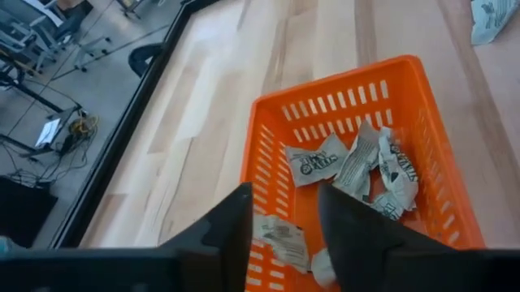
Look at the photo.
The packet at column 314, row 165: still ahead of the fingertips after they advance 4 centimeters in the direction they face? Yes
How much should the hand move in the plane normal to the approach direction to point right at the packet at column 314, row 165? You'd move 1.1 inches right and 0.9 inches down.
